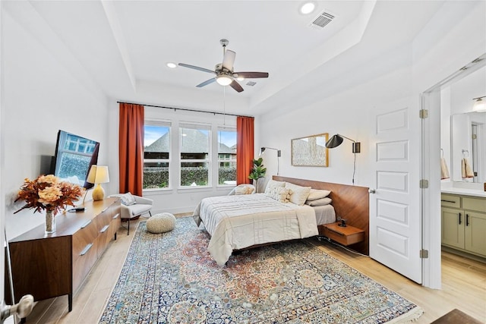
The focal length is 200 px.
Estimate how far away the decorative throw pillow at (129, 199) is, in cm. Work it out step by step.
Edge pixels: (121, 200), (135, 200)
Real size ~ 28.7 cm
Apparent size = 135 - 121 = 14 px
Depth = focal length * real size / apparent size = 200 * 28.7 / 14 = 410.0 cm
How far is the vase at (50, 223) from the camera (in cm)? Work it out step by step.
Edge pixels: (50, 210), (50, 233)
Real size ~ 21.0 cm
Apparent size = 233 - 210 = 23 px
Depth = focal length * real size / apparent size = 200 * 21.0 / 23 = 182.6 cm
